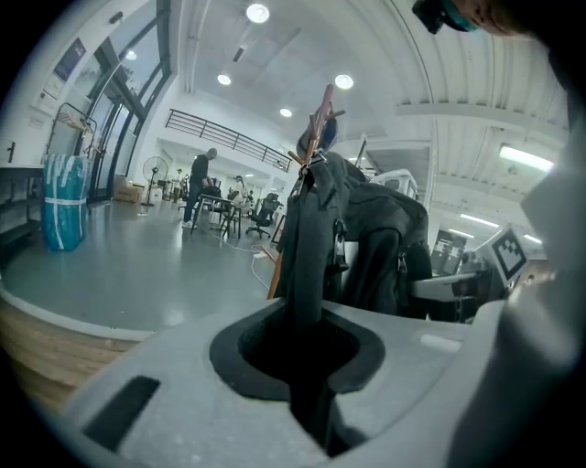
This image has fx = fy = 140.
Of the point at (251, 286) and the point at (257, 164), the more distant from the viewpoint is the point at (257, 164).
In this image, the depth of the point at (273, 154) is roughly 20 feet.
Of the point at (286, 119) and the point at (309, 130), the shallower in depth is the point at (309, 130).
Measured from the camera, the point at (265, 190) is 21 feet away.
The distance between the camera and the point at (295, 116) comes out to 17 feet.
